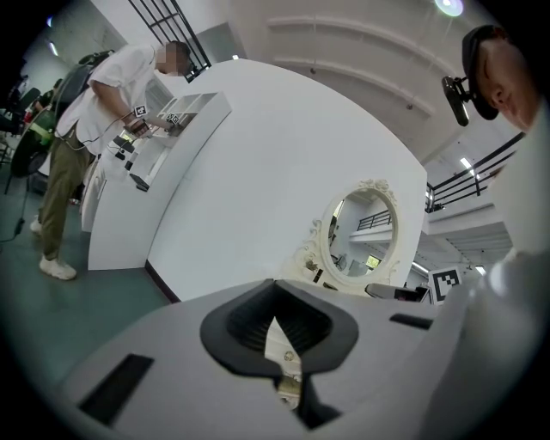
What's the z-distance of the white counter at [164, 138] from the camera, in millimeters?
around 919 millimeters
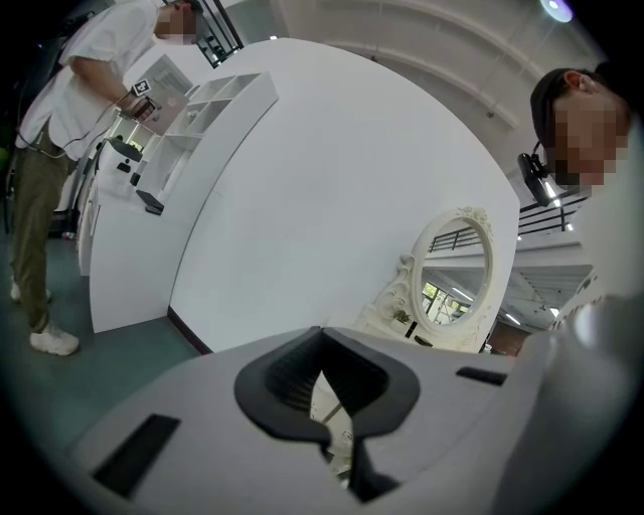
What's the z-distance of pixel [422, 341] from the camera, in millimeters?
around 527 millimeters
